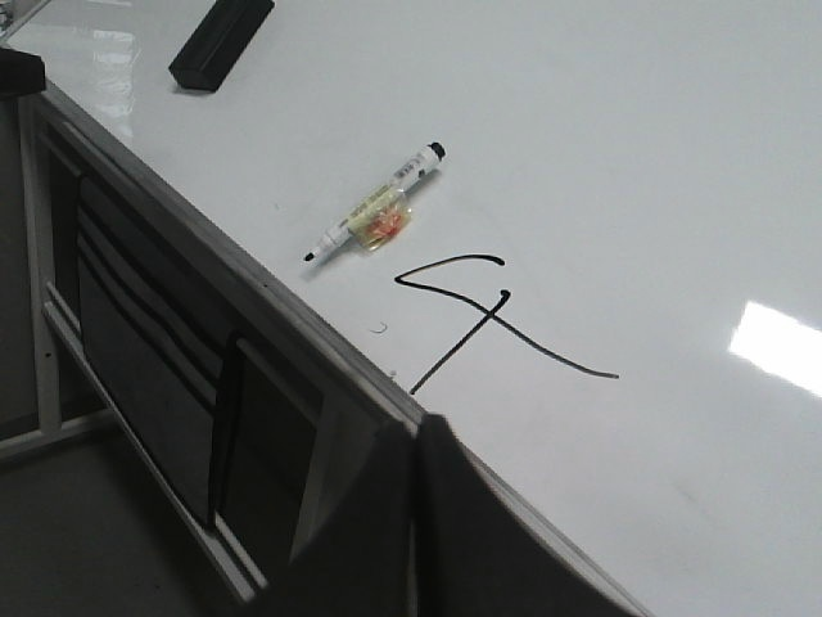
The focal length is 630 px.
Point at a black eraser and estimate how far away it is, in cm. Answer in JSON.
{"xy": [224, 32], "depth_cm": 62.8}
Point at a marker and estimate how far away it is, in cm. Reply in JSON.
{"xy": [380, 215], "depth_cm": 46.1}
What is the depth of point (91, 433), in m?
1.353
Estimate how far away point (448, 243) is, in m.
0.449
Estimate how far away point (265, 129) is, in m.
0.576
